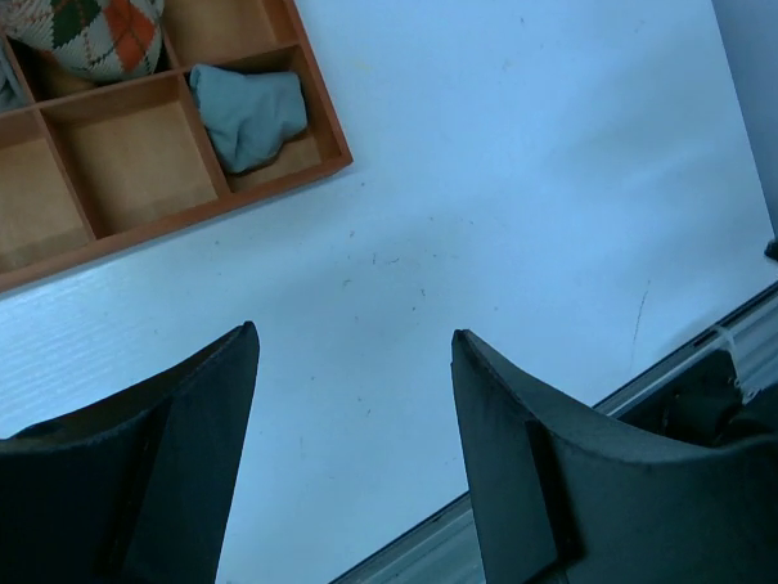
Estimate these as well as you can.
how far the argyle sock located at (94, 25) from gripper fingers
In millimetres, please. It measures 258 mm.
